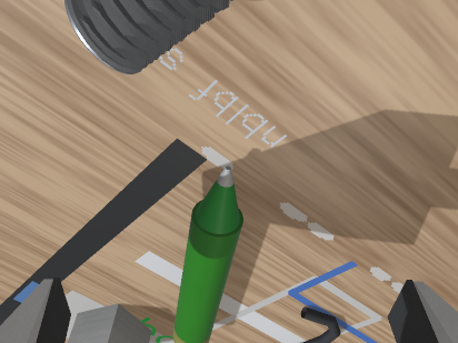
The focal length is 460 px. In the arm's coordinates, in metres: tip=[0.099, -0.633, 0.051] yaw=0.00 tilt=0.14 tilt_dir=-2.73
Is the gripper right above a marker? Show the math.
Marker: at (207, 263)
Spot straight below the gripper: (235, 236)
Offset right in the picture ~ -0.008 m
Offset up in the picture ~ -0.011 m
Picture right, in the arm's axes = (cos(yaw), sin(yaw)) = (cos(0.00), sin(0.00)) = (1.000, 0.000)
Picture up, in the arm's axes = (-sin(yaw), cos(yaw)) = (0.000, 1.000)
Move = offset right * picture right + offset up * picture up = -0.008 * (1.000, 0.000) + (-0.011) * (0.000, 1.000) = (-0.008, -0.011) m
New position = tip + move = (0.099, -0.633) + (-0.008, -0.011) = (0.091, -0.644) m
Length of the move = sqrt((-0.008)**2 + (-0.011)**2) = 0.014 m
Lined up (within 0.02 m)? 0.014 < 0.02, so yes
